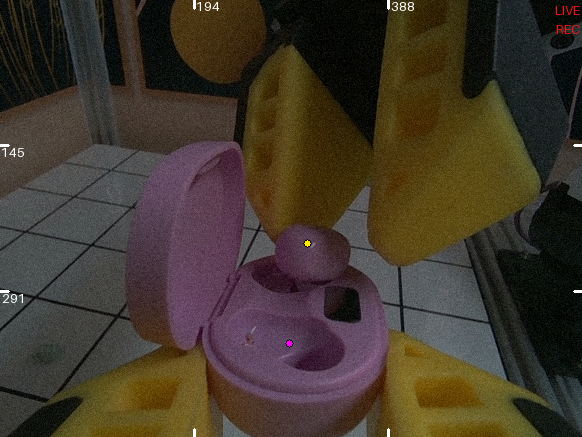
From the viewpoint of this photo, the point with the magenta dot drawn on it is 8 cm away.
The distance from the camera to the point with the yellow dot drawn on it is 10 cm.
